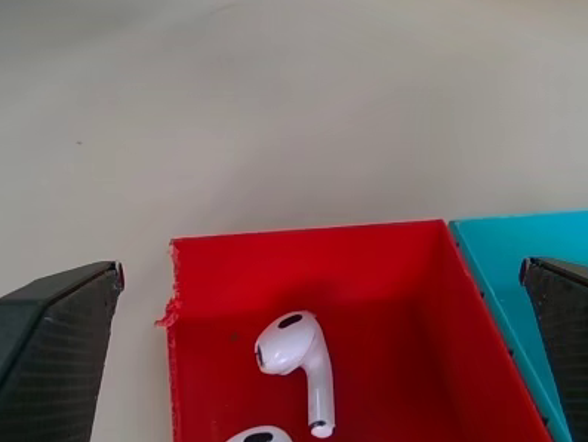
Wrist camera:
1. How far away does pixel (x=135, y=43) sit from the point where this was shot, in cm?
It's 30.1 cm away.
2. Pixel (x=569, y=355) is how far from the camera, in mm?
Somewhere near 89 mm.
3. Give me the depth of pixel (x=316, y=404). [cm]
It's 15.8 cm away.
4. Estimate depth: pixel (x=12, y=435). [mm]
It's roughly 63 mm from the lens.
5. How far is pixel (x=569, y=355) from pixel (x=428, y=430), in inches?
I'd say 3.5 in.
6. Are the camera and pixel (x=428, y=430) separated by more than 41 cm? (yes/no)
No.
